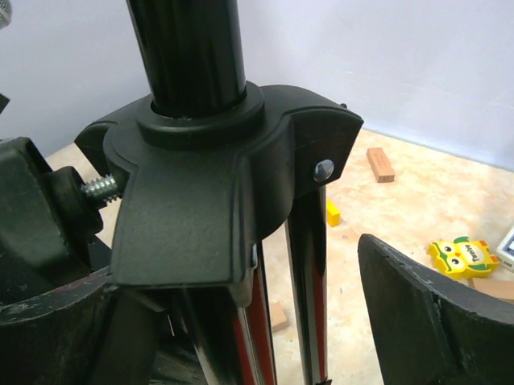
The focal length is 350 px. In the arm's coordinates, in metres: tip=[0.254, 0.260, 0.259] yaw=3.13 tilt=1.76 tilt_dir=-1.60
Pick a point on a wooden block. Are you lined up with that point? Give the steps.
Wooden block: pixel (383, 173)
Spot straight below the gripper: (267, 242)
Offset right in the image ≈ 0.167 m
Offset up in the image ≈ 0.338 m
Image right, in the arm's axes = (cos(yaw), sin(yaw)) = (cos(3.13), sin(3.13)) = (-1.000, 0.012)
Image up, in the arm's axes = (-sin(yaw), cos(yaw)) = (-0.012, -1.000)
Move = offset right × image right + offset up × image up = 0.167 × (-1.000, 0.012) + 0.338 × (-0.012, -1.000) = (-0.171, -0.336) m
Goal = tip + move = (0.254, 0.260) + (-0.171, -0.336) = (0.083, -0.076) m
Distance to move = √((-0.171)² + (-0.336)²) = 0.377 m
Lined up (within 0.02 m)? 0.377 ≥ 0.02, so no
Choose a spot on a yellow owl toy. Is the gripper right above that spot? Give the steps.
Yellow owl toy: pixel (465, 260)
Spot straight below the gripper: (267, 242)
Offset right in the image ≈ 0.222 m
Offset up in the image ≈ 0.165 m, ignoring height (the point only appears below the landing spot because of the viewpoint)
Image right, in the arm's axes = (cos(yaw), sin(yaw)) = (cos(3.13), sin(3.13)) = (-1.000, 0.012)
Image up, in the arm's axes = (-sin(yaw), cos(yaw)) = (-0.012, -1.000)
Move = offset right × image right + offset up × image up = 0.222 × (-1.000, 0.012) + 0.165 × (-0.012, -1.000) = (-0.224, -0.162) m
Goal = tip + move = (0.254, 0.260) + (-0.224, -0.162) = (0.030, 0.098) m
Distance to move = √((-0.224)² + (-0.162)²) = 0.276 m
Lined up (within 0.02 m)? 0.276 ≥ 0.02, so no
